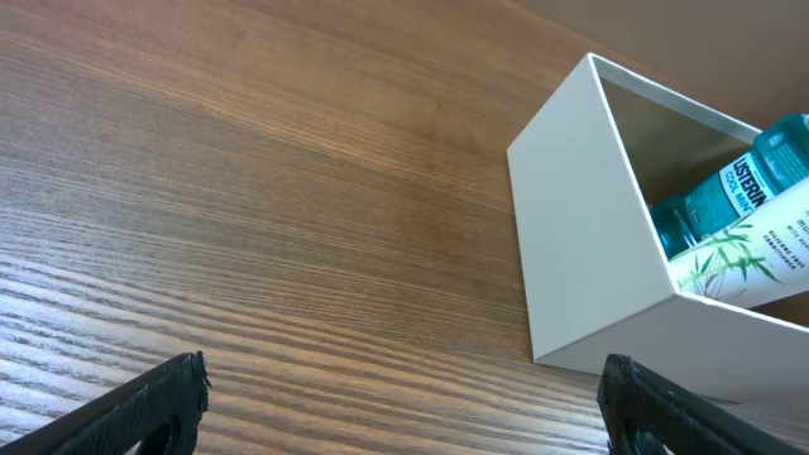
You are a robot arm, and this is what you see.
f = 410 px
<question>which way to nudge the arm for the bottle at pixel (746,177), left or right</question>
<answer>right</answer>
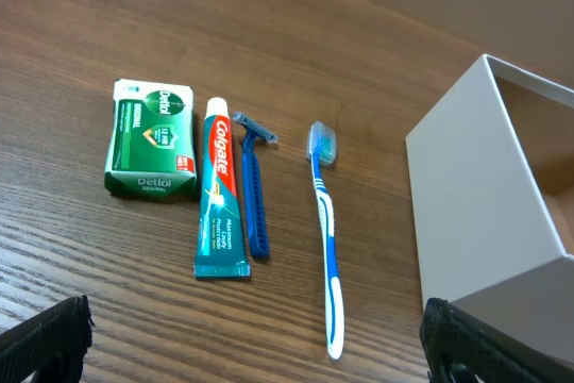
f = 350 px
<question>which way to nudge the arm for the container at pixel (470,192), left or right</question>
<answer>right</answer>
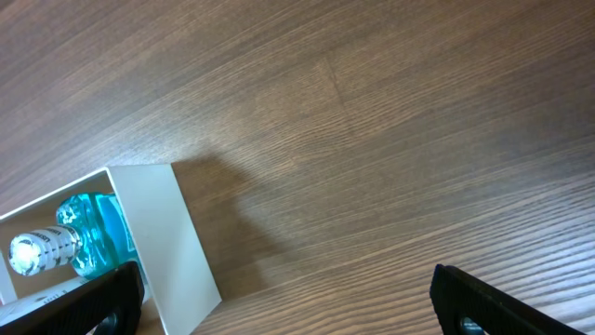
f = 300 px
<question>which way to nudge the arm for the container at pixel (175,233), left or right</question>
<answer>left</answer>
